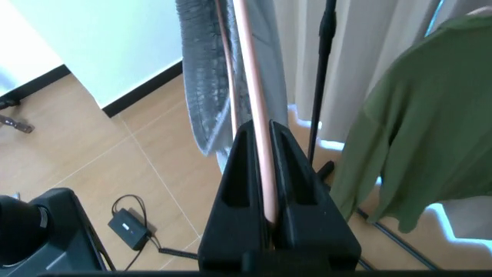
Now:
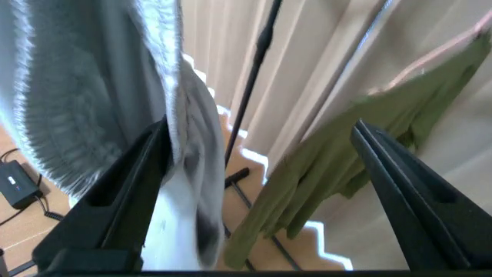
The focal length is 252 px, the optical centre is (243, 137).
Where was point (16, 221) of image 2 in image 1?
[139, 262]
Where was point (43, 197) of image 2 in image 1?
[153, 236]
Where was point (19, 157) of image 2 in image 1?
[125, 204]
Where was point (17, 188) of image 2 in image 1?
[131, 232]
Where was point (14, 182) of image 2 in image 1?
[128, 228]
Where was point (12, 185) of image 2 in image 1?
[127, 231]
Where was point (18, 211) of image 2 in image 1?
[137, 252]
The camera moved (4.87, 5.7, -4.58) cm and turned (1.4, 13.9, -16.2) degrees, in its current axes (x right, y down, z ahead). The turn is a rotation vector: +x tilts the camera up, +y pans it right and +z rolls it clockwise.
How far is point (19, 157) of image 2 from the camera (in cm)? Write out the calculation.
Same point in image 1: (125, 204)
Lens distortion: small
Corrected for the turn = (125, 204) rotated by (-1.4, -13.9, 16.2) degrees = (20, 171)
Parallax in y = 171 − 157 = 14 px
Pixels from centre = 171 − 137 = 34 px
Depth = (focal length × move down − pixels from centre × move ahead) ÷ parallax = (252 × 5.7 − 34 × (-4.58)) ÷ 14 = (1436.4 − (-155.72)) ÷ 14 = 1592.12 ÷ 14 = 113.7 cm
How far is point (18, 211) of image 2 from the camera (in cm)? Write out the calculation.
Same point in image 1: (137, 252)
Lens distortion: small
Corrected for the turn = (137, 252) rotated by (-1.4, -13.9, 16.2) degrees = (18, 230)
Parallax in y = 230 − 211 = 19 px
Pixels from centre = 230 − 137 = 93 px
Depth = (focal length × move down − pixels from centre × move ahead) ÷ parallax = (252 × 5.7 − 93 × (-4.58)) ÷ 19 = (1436.4 − (-425.94)) ÷ 19 = 1862.34 ÷ 19 = 98.0 cm
